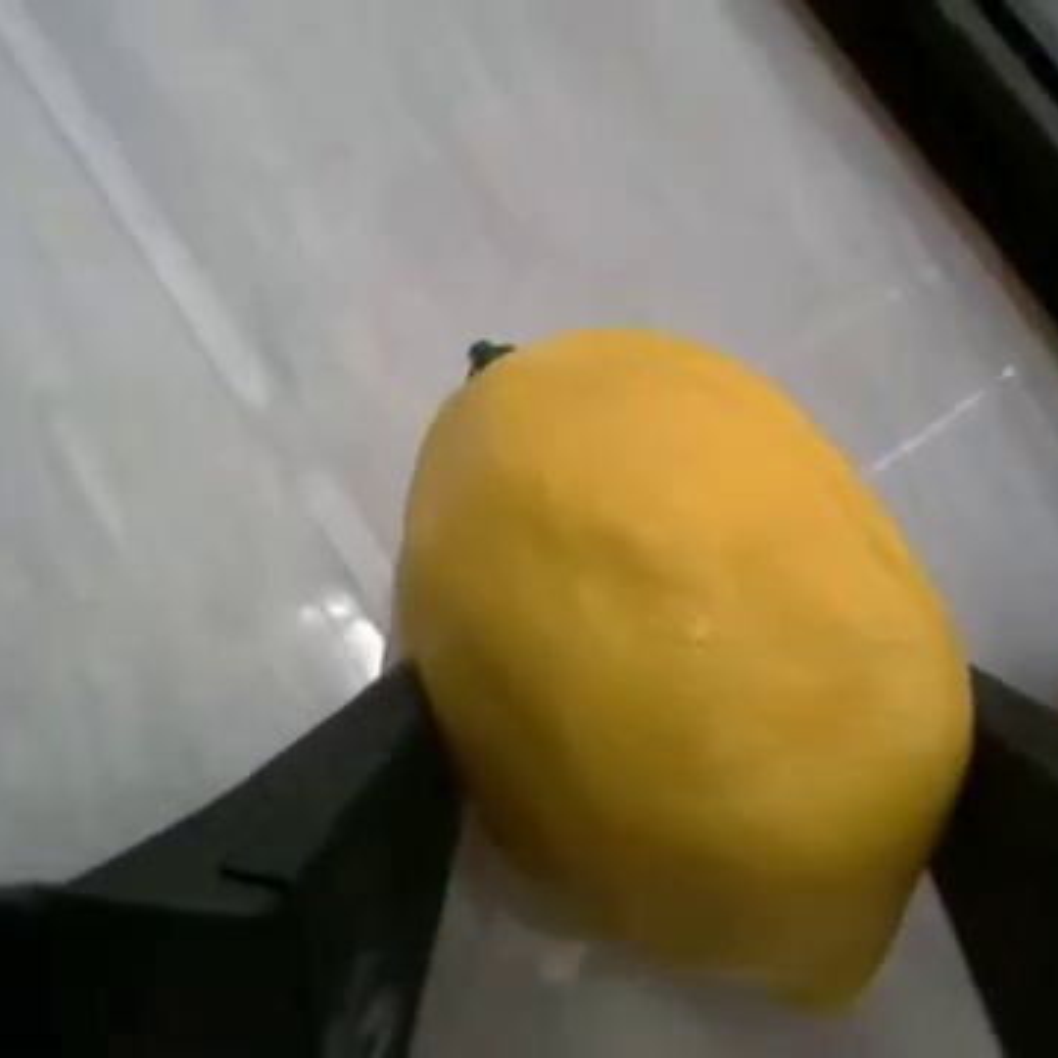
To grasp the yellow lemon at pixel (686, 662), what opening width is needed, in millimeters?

around 56 millimeters

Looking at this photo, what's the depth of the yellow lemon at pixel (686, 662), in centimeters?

around 7.9 centimeters

